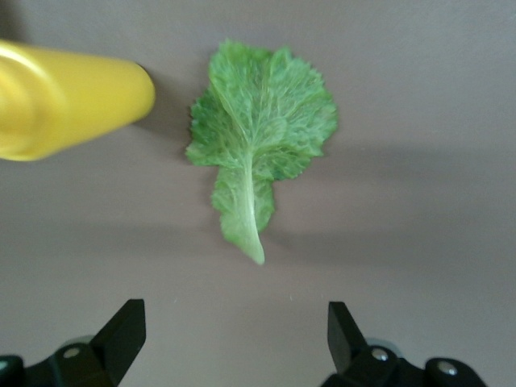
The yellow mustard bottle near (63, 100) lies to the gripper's left.
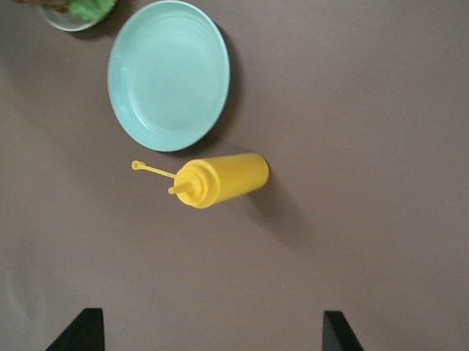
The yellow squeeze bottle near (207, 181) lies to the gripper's left.
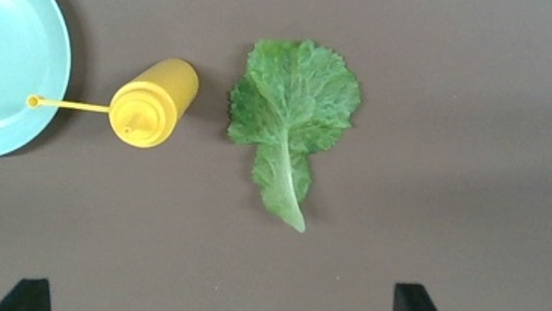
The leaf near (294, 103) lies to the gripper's right.
